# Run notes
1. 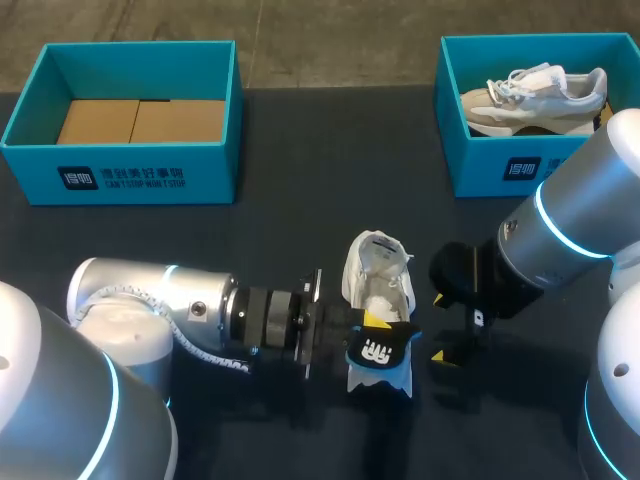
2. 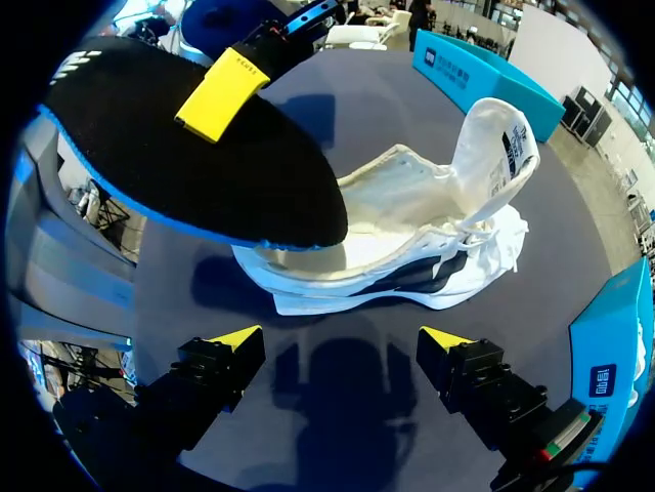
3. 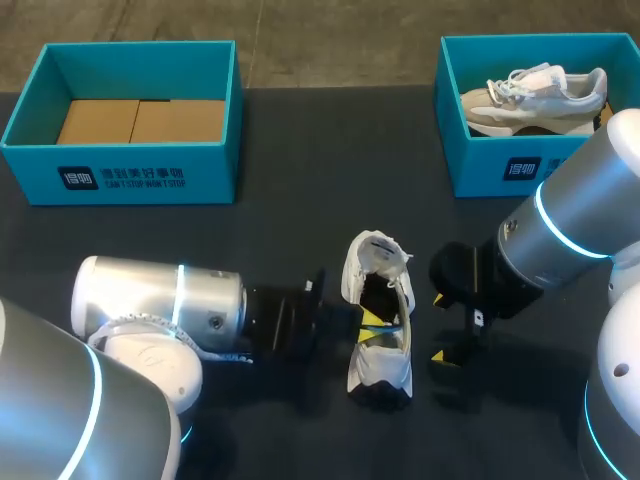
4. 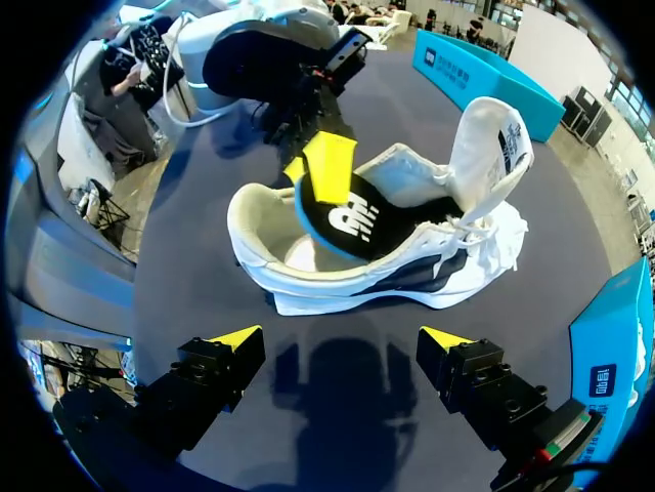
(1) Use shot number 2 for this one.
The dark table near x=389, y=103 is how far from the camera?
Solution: 0.345 m
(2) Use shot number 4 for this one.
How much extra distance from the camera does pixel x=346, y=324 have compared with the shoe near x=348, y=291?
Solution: 0.053 m
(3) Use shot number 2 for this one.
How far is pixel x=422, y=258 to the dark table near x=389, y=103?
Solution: 0.372 m
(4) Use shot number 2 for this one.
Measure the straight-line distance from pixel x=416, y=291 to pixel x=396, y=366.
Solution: 0.077 m
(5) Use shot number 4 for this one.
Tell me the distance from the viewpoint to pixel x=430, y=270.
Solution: 0.149 m
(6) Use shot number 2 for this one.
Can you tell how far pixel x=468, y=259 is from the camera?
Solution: 0.158 m
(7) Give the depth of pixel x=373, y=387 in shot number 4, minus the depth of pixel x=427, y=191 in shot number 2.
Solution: 0.024 m
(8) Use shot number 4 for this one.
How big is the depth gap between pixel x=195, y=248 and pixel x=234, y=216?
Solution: 0.124 m
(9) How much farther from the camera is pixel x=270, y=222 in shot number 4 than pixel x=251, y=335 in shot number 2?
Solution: 0.054 m
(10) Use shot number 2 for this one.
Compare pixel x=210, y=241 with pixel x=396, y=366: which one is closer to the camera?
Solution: pixel x=396, y=366
